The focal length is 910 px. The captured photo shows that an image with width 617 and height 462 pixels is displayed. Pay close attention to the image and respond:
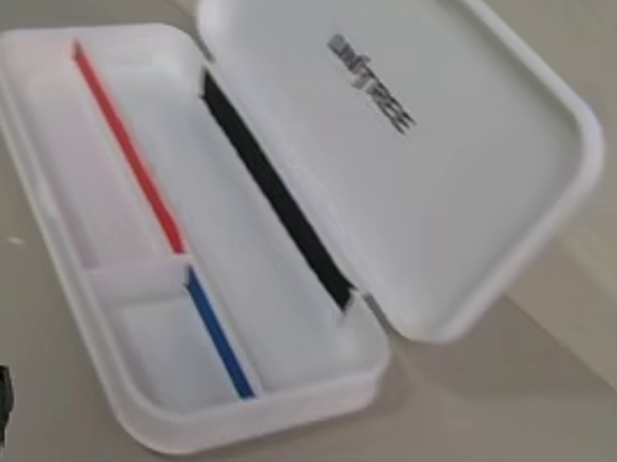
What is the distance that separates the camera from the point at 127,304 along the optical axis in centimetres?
28.9

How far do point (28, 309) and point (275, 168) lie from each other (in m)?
0.113

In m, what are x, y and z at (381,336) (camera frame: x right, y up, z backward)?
(0.023, -0.035, -0.299)

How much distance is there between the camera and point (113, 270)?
299 millimetres

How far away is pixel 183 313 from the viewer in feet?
0.957

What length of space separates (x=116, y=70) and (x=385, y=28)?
0.120 metres

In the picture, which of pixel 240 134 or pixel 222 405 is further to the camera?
pixel 240 134

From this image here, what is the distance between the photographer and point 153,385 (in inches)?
10.53

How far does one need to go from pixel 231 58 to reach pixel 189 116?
3.0 centimetres

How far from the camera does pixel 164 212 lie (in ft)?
1.065

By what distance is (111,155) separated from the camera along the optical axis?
0.342m

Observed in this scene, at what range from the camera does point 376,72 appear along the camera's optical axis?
324mm

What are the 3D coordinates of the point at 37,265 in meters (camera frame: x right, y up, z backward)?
(-0.090, -0.011, -0.295)

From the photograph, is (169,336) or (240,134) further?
(240,134)

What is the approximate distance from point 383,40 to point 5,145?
0.143 meters

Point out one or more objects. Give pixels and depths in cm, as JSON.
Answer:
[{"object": "case", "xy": [217, 253], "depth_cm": 31.5}]

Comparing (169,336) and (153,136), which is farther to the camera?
(153,136)

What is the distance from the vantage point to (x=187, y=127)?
36.5 cm
